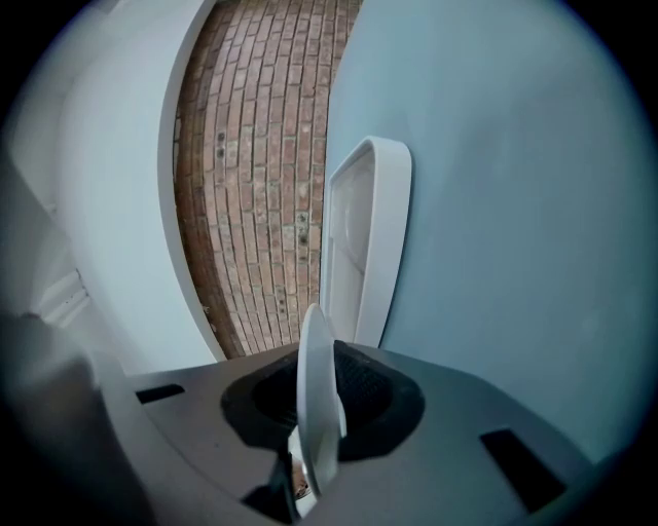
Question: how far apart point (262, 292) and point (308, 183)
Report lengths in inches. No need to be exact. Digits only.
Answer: 23

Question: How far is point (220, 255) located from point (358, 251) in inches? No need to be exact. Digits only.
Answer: 29

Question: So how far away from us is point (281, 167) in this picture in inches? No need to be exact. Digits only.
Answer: 22

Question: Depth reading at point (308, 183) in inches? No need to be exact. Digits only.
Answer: 23

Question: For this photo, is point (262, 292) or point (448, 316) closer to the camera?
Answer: point (448, 316)

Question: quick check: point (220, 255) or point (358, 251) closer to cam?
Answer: point (358, 251)

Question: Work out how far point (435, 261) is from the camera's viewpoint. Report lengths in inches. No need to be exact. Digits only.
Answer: 3

